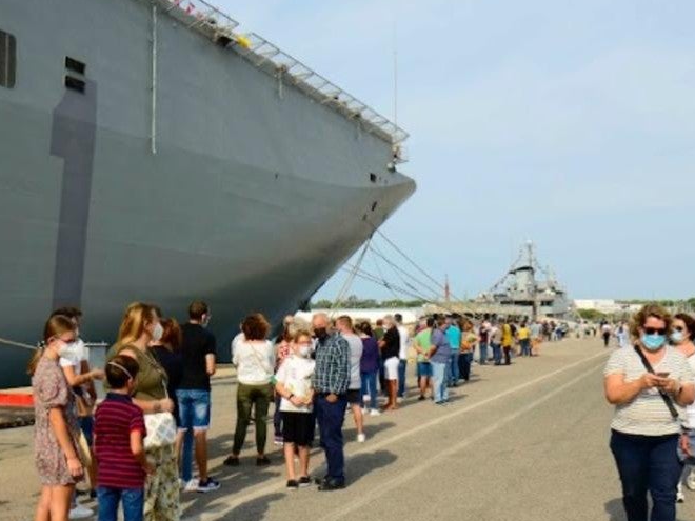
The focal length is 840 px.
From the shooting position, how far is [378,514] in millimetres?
6948

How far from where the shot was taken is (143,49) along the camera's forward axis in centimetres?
1941

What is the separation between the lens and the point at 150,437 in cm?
518

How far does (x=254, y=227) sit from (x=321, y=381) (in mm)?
15642

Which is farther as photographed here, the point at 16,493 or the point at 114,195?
the point at 114,195

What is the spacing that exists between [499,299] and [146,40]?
60532 mm

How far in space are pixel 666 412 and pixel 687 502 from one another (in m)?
2.58

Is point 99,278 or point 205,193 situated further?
point 205,193

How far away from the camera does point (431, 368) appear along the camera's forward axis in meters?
18.4

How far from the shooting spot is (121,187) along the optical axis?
17977 mm

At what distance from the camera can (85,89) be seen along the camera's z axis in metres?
17.1

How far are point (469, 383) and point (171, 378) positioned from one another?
1599 cm

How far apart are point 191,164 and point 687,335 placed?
49.9 ft

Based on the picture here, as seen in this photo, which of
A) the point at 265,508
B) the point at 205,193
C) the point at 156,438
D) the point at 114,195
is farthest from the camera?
the point at 205,193

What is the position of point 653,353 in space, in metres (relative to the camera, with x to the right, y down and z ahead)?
(2.00, 0.61, 5.69)

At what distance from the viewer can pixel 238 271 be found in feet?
77.9

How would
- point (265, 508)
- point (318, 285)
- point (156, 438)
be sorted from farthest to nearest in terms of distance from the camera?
point (318, 285) > point (265, 508) > point (156, 438)

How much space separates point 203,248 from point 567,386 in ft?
31.7

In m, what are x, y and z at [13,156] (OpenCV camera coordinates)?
(-6.23, -1.94, 15.21)

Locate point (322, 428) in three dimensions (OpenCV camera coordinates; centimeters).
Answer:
(-25, 165, 818)

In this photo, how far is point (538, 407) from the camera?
51.7 ft

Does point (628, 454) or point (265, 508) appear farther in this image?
point (265, 508)

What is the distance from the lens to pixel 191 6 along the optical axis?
21.2m
